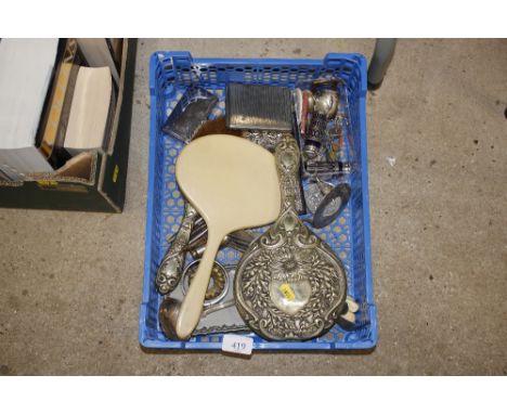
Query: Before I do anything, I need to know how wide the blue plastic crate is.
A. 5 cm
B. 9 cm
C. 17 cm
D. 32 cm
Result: D.
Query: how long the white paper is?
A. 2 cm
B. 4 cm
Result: B.
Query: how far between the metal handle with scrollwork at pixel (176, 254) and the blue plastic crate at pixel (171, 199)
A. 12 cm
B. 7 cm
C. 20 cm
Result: A.
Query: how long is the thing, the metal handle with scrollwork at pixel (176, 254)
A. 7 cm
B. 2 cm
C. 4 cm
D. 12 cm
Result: D.
